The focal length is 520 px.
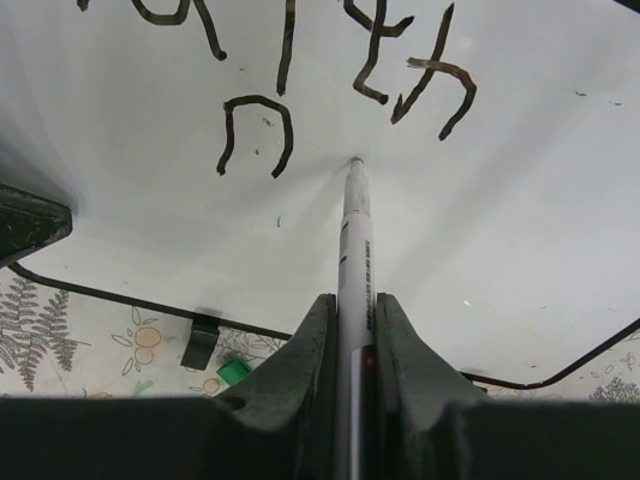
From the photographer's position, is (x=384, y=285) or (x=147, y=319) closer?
(x=384, y=285)

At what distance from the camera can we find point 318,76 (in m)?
0.164

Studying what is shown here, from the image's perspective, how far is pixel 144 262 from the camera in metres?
0.238

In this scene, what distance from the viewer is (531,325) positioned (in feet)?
0.841

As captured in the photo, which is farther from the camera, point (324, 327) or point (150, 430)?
point (324, 327)

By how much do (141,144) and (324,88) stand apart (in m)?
0.069

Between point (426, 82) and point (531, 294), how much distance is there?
12.5 centimetres

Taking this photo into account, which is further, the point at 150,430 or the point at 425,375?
the point at 425,375

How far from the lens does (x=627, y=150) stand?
6.89 inches

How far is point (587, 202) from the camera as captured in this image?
19.3cm

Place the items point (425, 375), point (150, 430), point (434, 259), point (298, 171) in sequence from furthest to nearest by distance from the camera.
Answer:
1. point (434, 259)
2. point (298, 171)
3. point (425, 375)
4. point (150, 430)

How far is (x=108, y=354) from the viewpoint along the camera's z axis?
0.913ft

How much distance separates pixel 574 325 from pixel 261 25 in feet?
0.681

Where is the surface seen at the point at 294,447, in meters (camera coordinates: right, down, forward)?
(-0.003, 0.023, 0.057)

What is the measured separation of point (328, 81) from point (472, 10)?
4.8cm

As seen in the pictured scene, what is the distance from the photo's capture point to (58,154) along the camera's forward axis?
0.635 feet

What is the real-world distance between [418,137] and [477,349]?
147 mm

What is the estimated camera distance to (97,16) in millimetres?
154

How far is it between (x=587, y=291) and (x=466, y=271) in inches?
2.37

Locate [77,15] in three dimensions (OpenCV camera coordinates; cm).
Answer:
(-6.9, -6.5, 15.4)

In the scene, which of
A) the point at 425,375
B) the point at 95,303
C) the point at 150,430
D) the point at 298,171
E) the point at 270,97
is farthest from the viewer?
the point at 95,303

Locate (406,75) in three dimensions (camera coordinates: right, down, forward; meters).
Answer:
(0.027, -0.052, 0.162)

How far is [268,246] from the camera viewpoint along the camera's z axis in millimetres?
225
